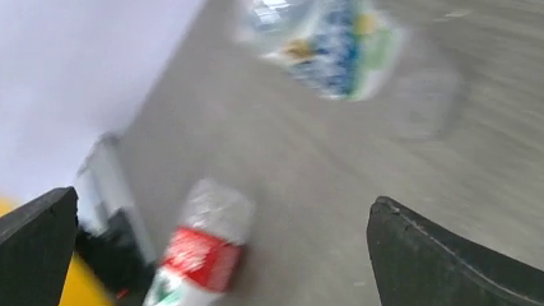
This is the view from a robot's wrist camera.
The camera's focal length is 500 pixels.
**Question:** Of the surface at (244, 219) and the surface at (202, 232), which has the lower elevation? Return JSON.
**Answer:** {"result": "surface at (244, 219)"}

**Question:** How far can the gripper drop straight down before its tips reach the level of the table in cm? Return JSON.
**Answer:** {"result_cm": 21.6}

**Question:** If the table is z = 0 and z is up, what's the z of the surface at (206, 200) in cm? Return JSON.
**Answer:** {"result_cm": 5.1}

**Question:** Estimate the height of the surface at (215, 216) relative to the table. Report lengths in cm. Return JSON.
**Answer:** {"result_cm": 4.4}

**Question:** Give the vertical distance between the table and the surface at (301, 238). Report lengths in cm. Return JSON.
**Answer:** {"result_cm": 0.0}

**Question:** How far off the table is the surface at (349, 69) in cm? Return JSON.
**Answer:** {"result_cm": 10.6}

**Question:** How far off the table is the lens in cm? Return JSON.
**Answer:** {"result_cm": 30.2}

